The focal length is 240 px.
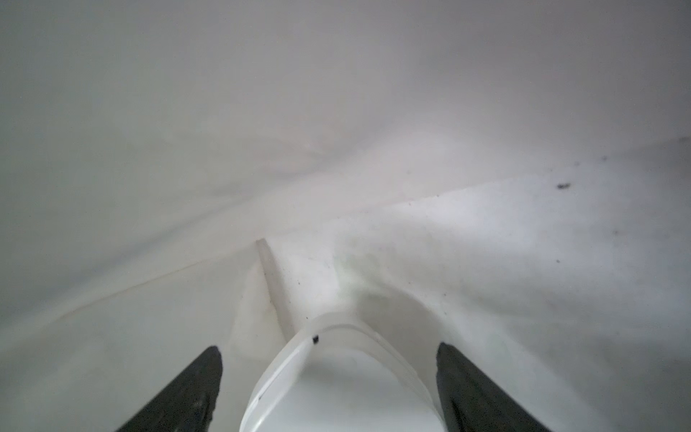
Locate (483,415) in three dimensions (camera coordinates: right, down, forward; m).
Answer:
(0.042, 0.052, 0.068)

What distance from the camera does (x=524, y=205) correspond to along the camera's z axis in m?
0.119

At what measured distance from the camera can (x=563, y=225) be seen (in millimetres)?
112

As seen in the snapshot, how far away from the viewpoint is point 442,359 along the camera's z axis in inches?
3.67

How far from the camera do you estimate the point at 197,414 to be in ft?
0.266

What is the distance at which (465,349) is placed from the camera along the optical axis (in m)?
0.149

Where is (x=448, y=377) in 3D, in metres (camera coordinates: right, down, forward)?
(0.042, 0.055, 0.089)

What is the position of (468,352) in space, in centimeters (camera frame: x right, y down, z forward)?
(8.3, 7.7, 14.8)

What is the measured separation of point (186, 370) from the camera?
8.0 centimetres

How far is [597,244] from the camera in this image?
0.351 ft

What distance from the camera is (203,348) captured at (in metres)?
0.222

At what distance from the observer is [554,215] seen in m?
0.113
